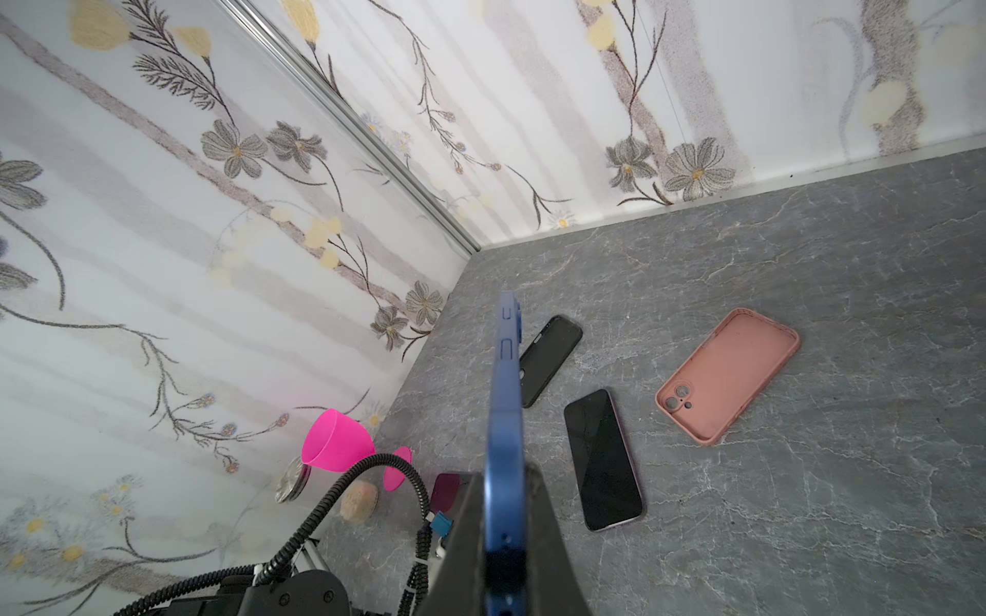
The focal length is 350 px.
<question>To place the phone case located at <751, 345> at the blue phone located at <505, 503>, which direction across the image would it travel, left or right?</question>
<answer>left</answer>
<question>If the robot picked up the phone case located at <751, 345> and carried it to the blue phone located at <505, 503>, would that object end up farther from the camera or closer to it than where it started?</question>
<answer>closer</answer>
